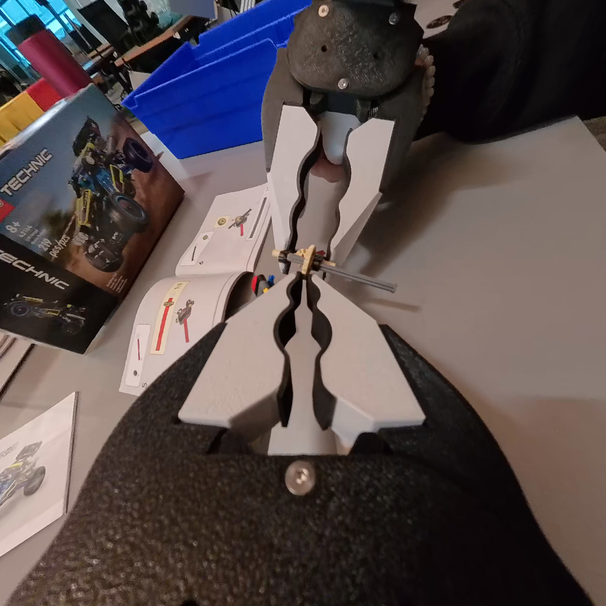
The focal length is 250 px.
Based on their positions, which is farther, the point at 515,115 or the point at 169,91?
the point at 169,91

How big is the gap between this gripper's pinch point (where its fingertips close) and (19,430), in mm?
320

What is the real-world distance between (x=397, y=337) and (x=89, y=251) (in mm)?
322

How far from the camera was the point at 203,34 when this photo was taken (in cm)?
45.5

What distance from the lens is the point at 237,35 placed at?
0.44 metres

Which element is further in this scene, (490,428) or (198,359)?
(490,428)

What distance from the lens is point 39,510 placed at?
194 millimetres

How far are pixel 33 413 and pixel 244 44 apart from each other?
0.62m

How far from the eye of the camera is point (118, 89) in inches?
153.42

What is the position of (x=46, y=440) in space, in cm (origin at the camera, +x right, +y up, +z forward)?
(-23.0, -12.3, 22.8)

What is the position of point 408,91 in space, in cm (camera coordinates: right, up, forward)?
(6.1, 12.2, 14.7)

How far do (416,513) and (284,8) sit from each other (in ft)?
2.02

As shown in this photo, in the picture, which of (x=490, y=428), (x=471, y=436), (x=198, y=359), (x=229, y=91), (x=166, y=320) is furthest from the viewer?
(x=229, y=91)

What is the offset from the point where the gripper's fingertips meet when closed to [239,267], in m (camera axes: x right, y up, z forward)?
(-0.064, 0.021, 0.102)

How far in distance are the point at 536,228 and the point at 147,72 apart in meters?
3.56

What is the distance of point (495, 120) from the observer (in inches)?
8.33

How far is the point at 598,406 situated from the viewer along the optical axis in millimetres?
118

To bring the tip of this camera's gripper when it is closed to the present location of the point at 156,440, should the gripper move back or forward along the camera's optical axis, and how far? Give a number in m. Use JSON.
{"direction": "back", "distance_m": 0.093}

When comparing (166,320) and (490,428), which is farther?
(166,320)

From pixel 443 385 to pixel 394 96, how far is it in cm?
16.3

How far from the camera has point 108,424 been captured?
0.707ft

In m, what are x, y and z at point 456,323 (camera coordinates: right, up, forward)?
(0.096, -0.013, 0.159)

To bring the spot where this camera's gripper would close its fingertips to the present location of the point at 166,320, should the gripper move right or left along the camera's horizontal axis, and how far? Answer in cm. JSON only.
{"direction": "left", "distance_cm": 12.2}

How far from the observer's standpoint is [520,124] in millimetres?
214

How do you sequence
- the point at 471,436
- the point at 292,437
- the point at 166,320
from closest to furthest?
1. the point at 471,436
2. the point at 292,437
3. the point at 166,320

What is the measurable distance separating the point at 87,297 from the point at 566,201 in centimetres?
42.4

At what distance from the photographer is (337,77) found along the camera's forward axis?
147 millimetres
